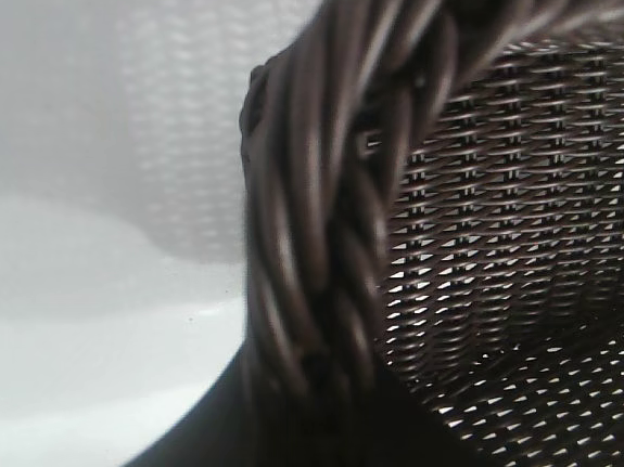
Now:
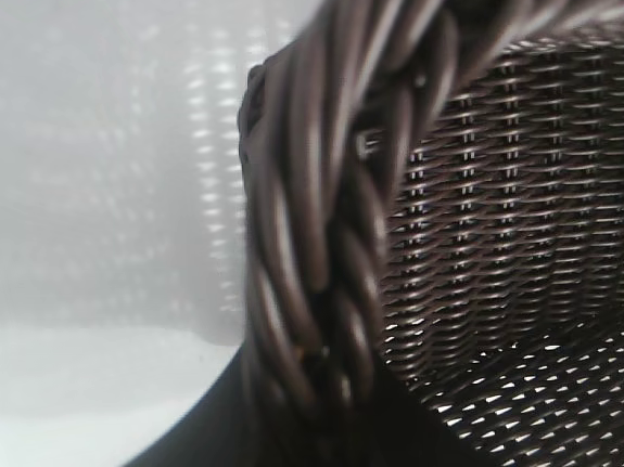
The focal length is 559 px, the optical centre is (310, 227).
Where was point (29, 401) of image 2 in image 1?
[30, 335]
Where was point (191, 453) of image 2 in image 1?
on the gripper
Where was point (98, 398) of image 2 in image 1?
[90, 345]
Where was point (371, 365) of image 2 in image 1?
on the gripper
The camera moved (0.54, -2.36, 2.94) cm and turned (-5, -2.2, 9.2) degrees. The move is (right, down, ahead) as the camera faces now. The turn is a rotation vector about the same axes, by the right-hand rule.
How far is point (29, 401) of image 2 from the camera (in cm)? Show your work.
Match in image 1: (30, 335)
Lens distortion: small
Corrected for the turn = (30, 335) rotated by (5, 2.2, -9.2) degrees = (77, 324)
Parallax in y = 324 - 401 = -77 px
Pixels from centre = 324 - 227 = 97 px
Depth = (focal length * move down - pixels from centre * move ahead) / parallax = (559 * (-2.36) - 97 * 2.94) / (-77) = (-1319.24 - 285.18) / (-77) = -1604.42 / (-77) = 20.8 cm
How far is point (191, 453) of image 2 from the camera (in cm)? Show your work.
Match in image 1: it moves with the camera, so can't triangulate
Depth ≈ 7.0 cm
